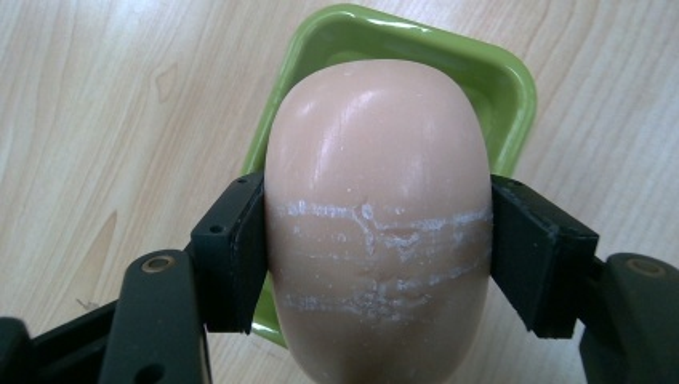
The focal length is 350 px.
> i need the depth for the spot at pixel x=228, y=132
0.176 meters
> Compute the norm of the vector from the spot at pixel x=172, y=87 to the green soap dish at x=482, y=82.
0.151 meters
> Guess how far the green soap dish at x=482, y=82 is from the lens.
0.132 meters
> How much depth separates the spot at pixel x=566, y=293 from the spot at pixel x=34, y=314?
0.128 meters
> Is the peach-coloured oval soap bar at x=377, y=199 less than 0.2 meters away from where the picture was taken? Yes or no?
yes
